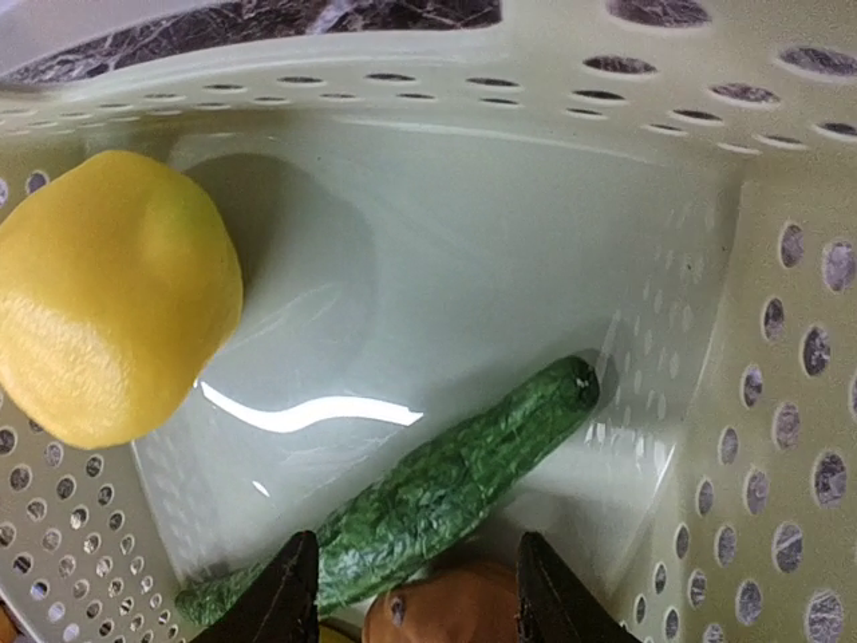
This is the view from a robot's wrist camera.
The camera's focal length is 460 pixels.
Q: Find the cucumber in the image. Is the lemon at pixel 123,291 to the right or left of it? Answer in JSON.
A: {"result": "left"}
Q: Considering the location of the cucumber at pixel 442,489, what displacement along the camera's left/right, up/down and forward/back would the basket at pixel 611,181 need to reach it? Use cm. Use signs: + is right and up and forward. Answer in JSON.
A: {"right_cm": -3.5, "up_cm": -6.9, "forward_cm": 1.5}
Q: To reach the lemon in this image, which way should the cucumber go vertically? Answer in JSON.
A: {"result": "up"}
